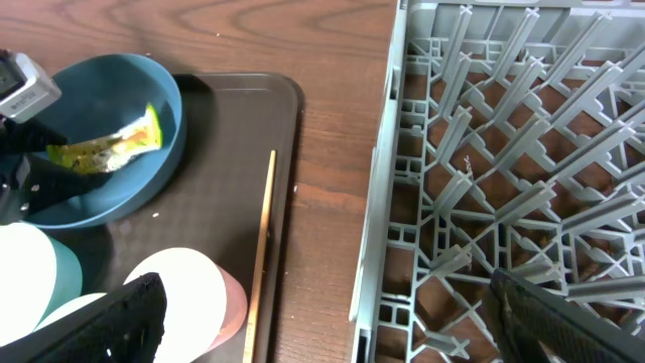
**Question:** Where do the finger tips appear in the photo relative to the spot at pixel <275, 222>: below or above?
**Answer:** below

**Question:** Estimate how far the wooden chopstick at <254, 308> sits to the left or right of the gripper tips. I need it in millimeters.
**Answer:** left by 58 mm

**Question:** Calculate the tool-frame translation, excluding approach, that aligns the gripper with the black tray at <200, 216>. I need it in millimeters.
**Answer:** left by 124 mm, down by 102 mm

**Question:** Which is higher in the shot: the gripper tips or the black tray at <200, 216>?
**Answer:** the black tray at <200, 216>

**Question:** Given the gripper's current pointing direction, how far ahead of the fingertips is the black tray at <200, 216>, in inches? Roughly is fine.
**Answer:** about 9 in

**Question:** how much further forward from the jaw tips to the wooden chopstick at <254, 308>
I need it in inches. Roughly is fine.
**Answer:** about 6 in

